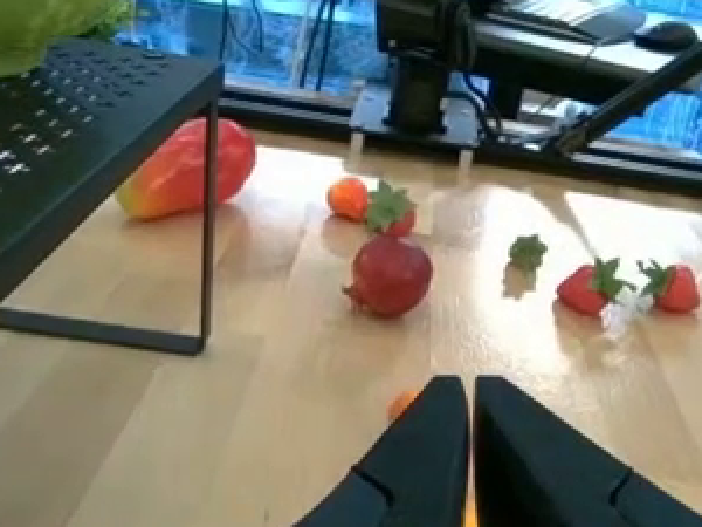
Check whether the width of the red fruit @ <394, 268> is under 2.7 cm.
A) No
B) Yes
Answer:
A) No
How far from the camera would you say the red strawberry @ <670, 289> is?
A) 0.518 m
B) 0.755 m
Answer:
A) 0.518 m
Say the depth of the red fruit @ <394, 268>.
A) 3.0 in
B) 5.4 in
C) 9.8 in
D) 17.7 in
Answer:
D) 17.7 in
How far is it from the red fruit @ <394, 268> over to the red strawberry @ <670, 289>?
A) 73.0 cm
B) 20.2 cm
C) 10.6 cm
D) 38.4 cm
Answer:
B) 20.2 cm
